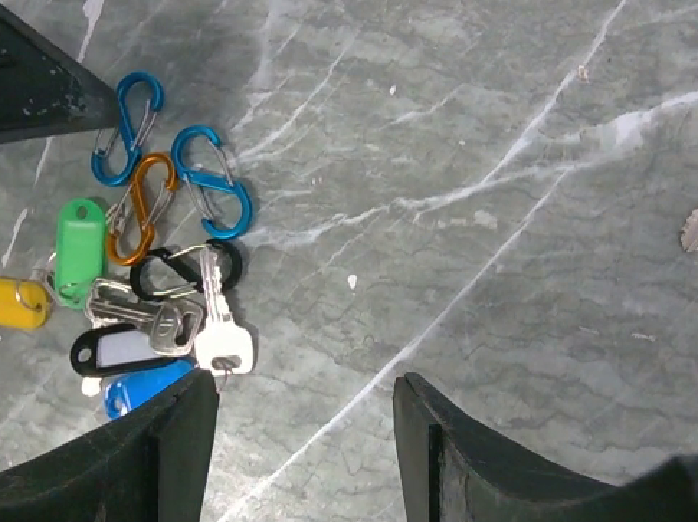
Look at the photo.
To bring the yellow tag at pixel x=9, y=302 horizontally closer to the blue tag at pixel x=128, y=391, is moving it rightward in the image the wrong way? No
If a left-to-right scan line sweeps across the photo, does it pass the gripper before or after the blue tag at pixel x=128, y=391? After
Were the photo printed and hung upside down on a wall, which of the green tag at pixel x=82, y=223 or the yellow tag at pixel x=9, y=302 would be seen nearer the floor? The green tag
